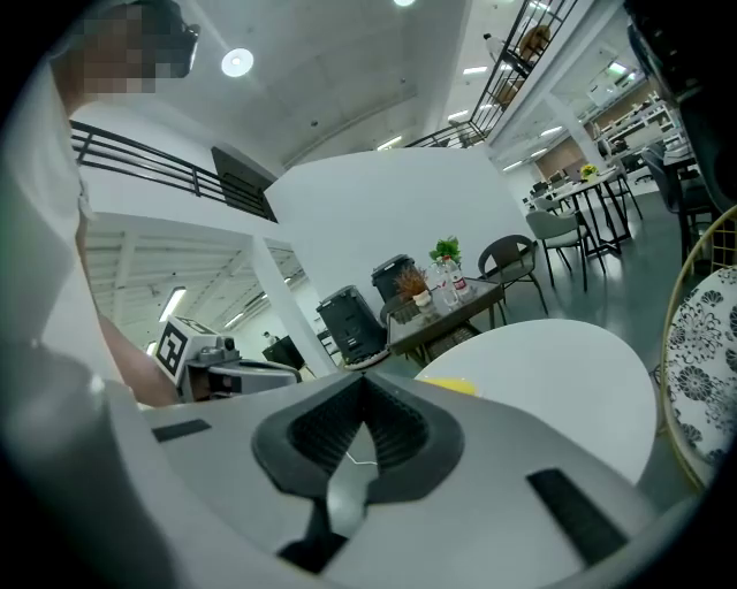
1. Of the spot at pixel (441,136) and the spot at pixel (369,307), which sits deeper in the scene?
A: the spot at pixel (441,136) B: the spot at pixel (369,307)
A: the spot at pixel (441,136)
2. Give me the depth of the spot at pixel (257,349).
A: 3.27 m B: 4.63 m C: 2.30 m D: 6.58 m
B: 4.63 m
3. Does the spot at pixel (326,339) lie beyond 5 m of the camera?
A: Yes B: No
B: No
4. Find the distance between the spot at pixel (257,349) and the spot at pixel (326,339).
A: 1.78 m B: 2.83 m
B: 2.83 m
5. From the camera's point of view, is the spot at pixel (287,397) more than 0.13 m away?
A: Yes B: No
B: No
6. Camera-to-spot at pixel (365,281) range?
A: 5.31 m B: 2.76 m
B: 2.76 m
